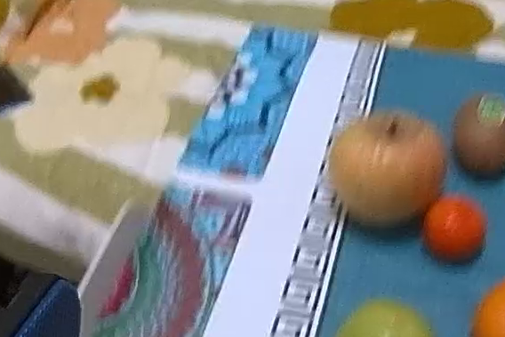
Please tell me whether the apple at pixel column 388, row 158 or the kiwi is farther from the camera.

The kiwi

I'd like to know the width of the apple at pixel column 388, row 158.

7.2 cm

